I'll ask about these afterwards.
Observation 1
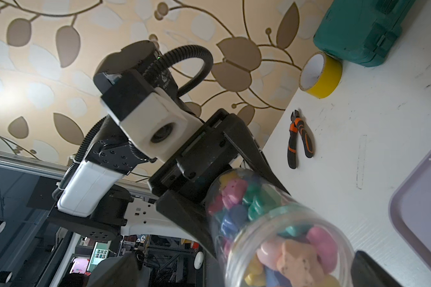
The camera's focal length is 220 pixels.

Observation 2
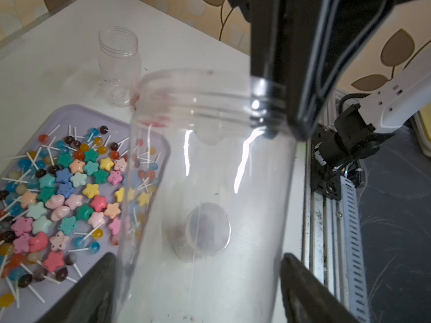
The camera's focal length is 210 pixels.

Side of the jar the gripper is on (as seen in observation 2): right
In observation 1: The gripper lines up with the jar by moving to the right.
